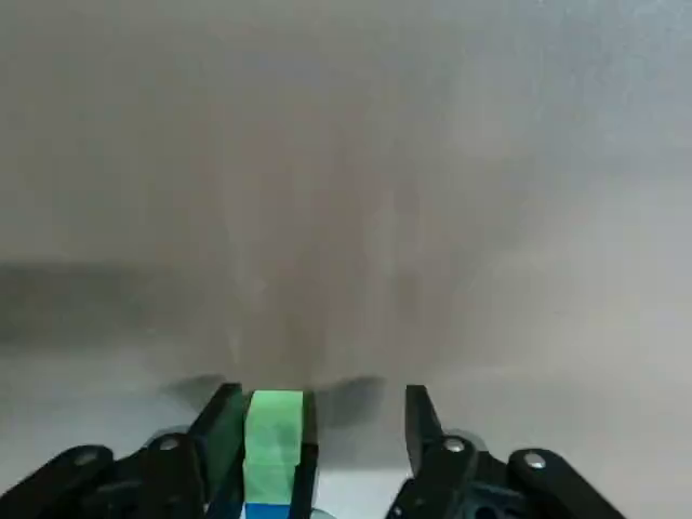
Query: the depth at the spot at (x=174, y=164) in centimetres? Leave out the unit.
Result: 14.0
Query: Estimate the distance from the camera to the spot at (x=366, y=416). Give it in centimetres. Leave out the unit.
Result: 17.5
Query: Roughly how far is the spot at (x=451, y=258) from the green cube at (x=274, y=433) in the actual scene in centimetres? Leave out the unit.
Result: 8.7
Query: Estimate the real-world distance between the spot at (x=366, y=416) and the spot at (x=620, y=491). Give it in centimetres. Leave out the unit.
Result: 12.6
